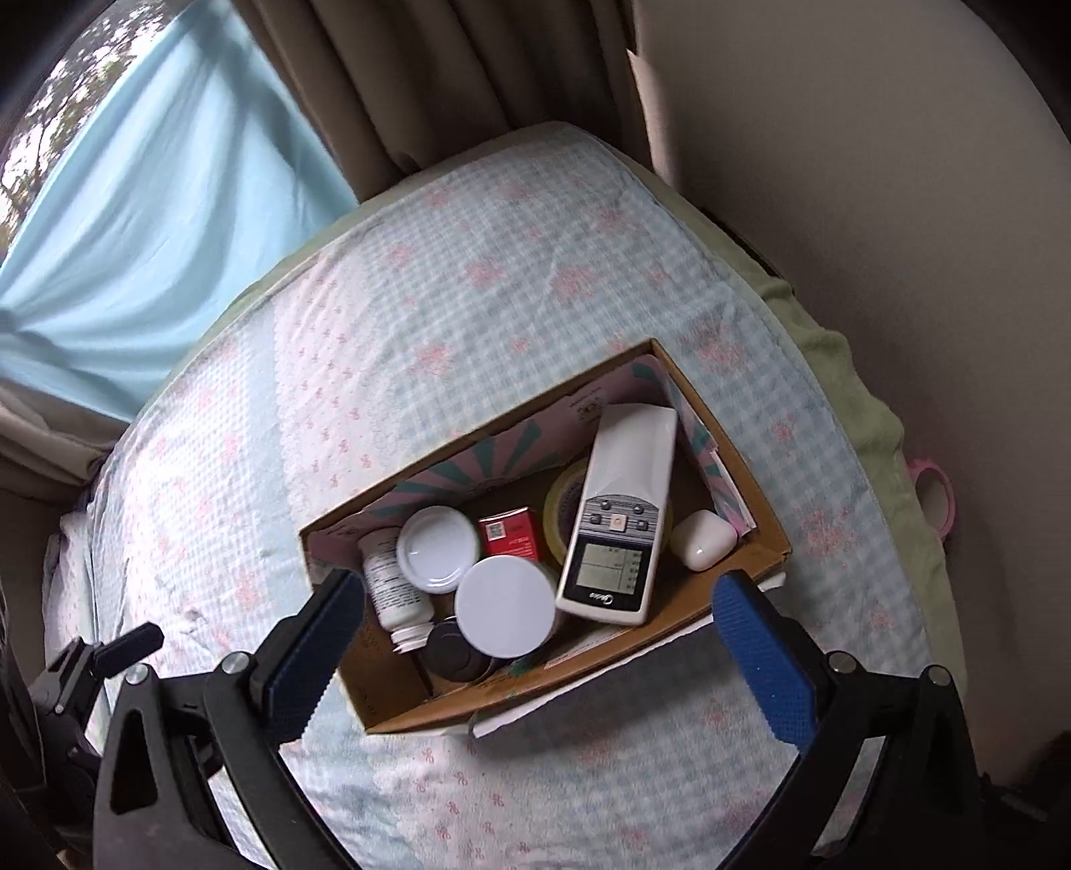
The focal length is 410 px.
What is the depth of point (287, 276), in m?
0.544
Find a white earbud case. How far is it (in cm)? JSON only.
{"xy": [703, 539], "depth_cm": 26.5}
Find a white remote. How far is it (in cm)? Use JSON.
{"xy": [620, 516], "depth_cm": 25.8}
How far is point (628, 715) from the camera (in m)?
0.276
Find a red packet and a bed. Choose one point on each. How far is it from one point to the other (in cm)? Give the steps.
Red packet: at (511, 533), depth ≈ 31.1 cm
Bed: at (469, 281), depth ≈ 44.6 cm
Difference in the image plane ≈ 27.0 cm
Depth difference = 44.6 - 31.1 = 13.5 cm
Total distance = √(difference in the image plane² + depth difference²) = √(27.0² + 13.5²) = 30.2 cm
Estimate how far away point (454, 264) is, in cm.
46.3
